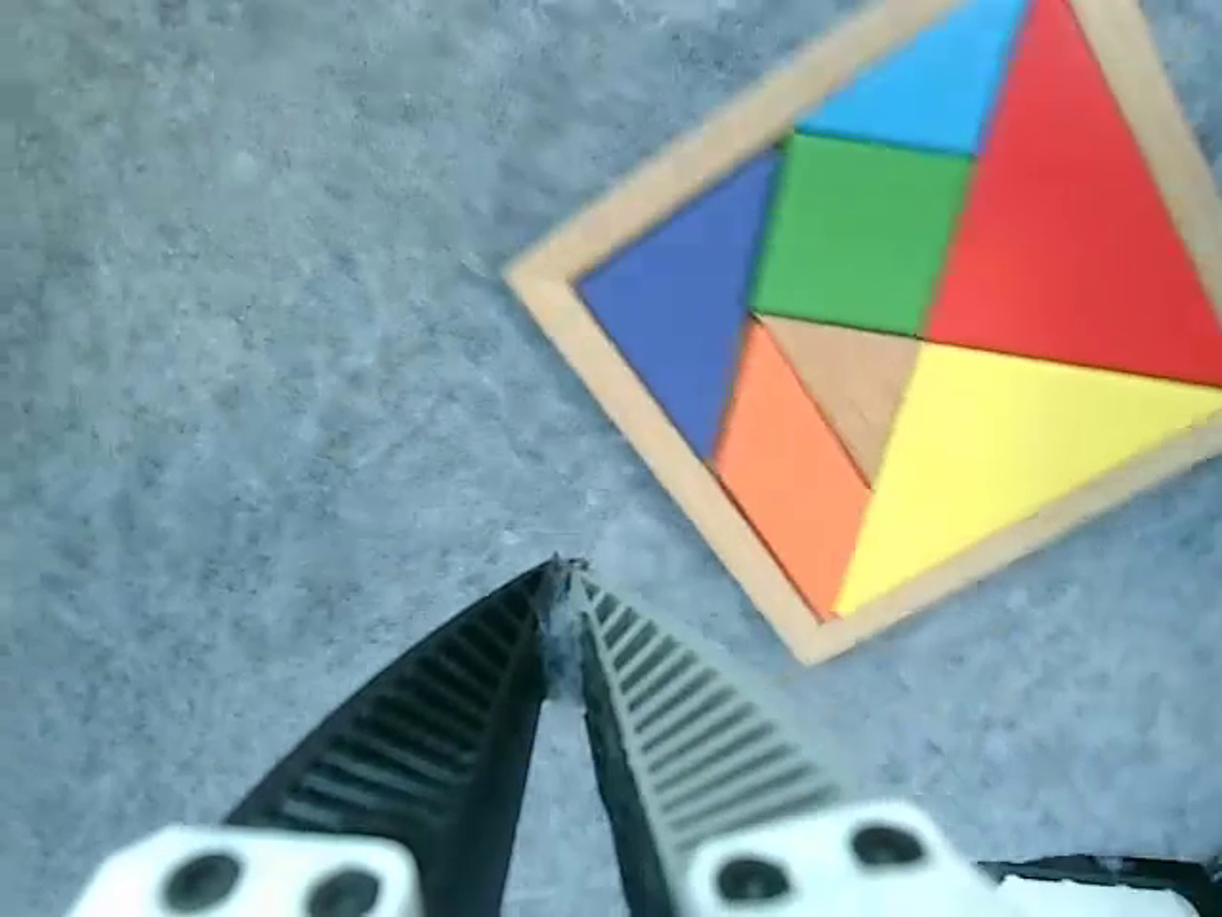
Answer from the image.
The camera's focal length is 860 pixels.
Query: Does the green square have a width above 0.7 inches?
Result: Yes.
Query: What is the camera-frame offset (left/right, up/down, forward/back) of the blue triangle at (669, 297) relative to the red triangle at (1072, 268)?
Result: Left 3.0 inches / down 0.2 inches / forward 0.3 inches.
Query: To get the green square over to the blue triangle at (669, 297), would it have to go right or left in the image?
Result: Left.
